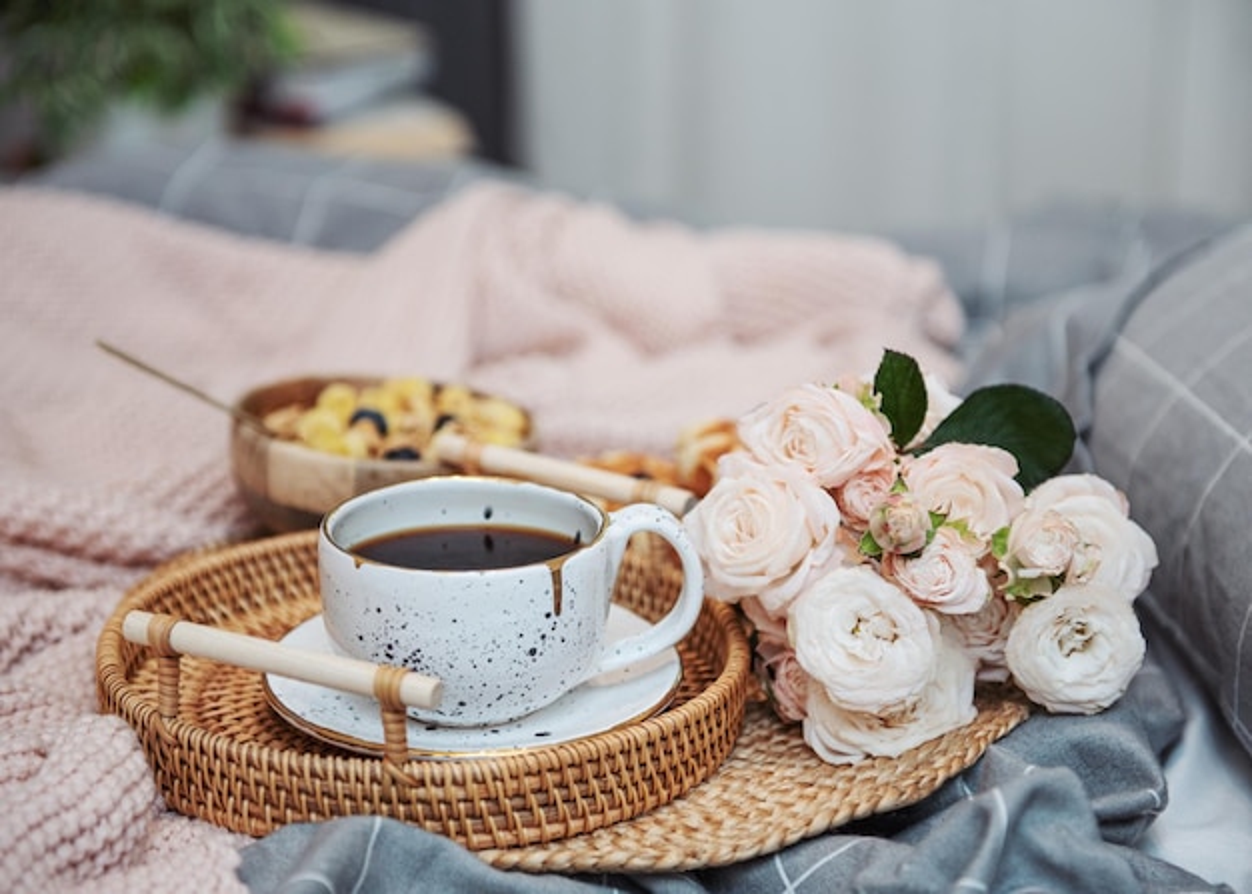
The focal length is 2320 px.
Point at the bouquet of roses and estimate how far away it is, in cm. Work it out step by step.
Position in the image: (921, 559)
Edges: (693, 511), (1129, 603)
Apparent size = √((1129 - 693)² + (603 - 511)²) = 446 px
Actual size ≈ 16.8 cm
Distance = focal length · actual size / apparent size = 2320 · 16.8 / 446 = 87.4 cm
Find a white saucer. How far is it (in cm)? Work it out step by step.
Position in the image: (481, 741)
Edges: (281, 713), (673, 697)
Apparent size = √((673 - 281)² + (713 - 697)²) = 392 px
Actual size ≈ 14.4 cm
Distance = focal length · actual size / apparent size = 2320 · 14.4 / 392 = 85.2 cm
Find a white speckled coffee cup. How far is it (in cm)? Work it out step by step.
Position in the image: (495, 609)
Edges: (323, 589), (699, 605)
Apparent size = √((699 - 323)² + (605 - 589)²) = 376 px
Actual size ≈ 13.4 cm
Distance = focal length · actual size / apparent size = 2320 · 13.4 / 376 = 82.7 cm
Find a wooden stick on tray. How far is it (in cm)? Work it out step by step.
Position in the image: (279, 659)
Edges: (123, 623), (439, 695)
Apparent size = √((439 - 123)² + (695 - 623)²) = 324 px
Actual size ≈ 11.3 cm
Distance = focal length · actual size / apparent size = 2320 · 11.3 / 324 = 80.9 cm
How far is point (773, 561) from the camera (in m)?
0.858
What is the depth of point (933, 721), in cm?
87.5
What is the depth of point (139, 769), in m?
0.825
